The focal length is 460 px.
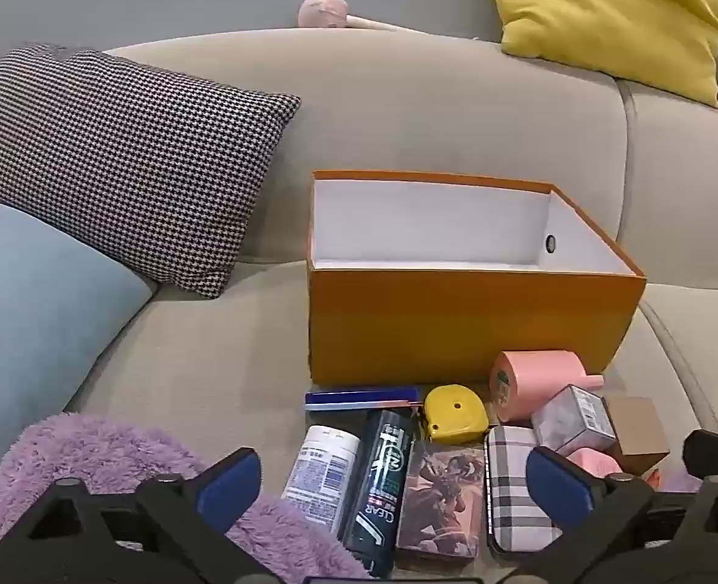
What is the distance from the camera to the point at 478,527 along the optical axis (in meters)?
0.267

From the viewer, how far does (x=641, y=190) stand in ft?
1.786

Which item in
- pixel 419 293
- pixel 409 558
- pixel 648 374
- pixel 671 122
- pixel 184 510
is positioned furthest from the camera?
pixel 671 122

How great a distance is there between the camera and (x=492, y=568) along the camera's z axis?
0.843 ft

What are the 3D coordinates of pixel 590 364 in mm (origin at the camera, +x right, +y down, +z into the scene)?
(218, 64, 382)

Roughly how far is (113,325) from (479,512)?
0.383 metres

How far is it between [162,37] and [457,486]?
0.746 meters

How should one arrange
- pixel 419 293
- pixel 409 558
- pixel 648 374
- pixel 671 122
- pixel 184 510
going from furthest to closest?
pixel 671 122 > pixel 648 374 > pixel 419 293 > pixel 409 558 > pixel 184 510

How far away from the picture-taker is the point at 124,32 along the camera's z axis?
1.918 feet

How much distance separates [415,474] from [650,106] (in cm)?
59.9

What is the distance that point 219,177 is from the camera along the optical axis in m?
0.452

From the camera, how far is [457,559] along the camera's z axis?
25.5cm

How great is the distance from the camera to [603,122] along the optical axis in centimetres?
52.2

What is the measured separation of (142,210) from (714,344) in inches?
28.14

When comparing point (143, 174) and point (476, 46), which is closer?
point (143, 174)

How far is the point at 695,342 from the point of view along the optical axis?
461mm

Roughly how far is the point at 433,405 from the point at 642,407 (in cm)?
18.1

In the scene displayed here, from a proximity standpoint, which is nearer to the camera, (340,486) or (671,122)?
(340,486)

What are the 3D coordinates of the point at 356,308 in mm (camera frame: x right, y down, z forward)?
(-2, 12, 334)

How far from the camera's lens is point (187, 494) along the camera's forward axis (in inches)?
3.39

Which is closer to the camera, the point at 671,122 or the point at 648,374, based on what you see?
the point at 648,374

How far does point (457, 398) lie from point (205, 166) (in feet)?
1.109

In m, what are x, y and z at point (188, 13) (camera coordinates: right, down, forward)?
(-0.274, -0.447, 0.583)
